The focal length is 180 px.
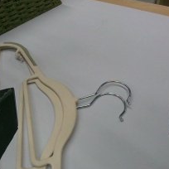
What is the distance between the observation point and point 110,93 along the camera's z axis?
271 millimetres

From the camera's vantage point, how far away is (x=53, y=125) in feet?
0.79

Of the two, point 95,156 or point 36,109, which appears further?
point 36,109

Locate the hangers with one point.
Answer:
(57, 107)

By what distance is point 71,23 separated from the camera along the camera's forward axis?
43.7 cm

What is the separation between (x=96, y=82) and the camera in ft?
0.95

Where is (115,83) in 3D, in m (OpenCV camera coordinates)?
(0.049, -0.002, 0.286)

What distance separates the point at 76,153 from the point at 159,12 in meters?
0.43

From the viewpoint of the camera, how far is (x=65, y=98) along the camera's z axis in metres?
0.27

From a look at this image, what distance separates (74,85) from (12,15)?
0.877 ft

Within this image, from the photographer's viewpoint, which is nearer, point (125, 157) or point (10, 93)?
point (10, 93)

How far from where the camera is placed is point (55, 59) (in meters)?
0.34

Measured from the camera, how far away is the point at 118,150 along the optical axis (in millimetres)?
210

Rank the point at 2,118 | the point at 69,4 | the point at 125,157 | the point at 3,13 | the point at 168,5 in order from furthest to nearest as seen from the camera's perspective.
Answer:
1. the point at 168,5
2. the point at 69,4
3. the point at 3,13
4. the point at 125,157
5. the point at 2,118

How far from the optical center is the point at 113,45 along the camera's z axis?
35.9 centimetres

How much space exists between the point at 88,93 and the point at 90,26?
207 millimetres

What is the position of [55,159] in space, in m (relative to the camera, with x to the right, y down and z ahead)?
(-0.033, 0.086, 0.205)

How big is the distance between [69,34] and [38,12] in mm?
140
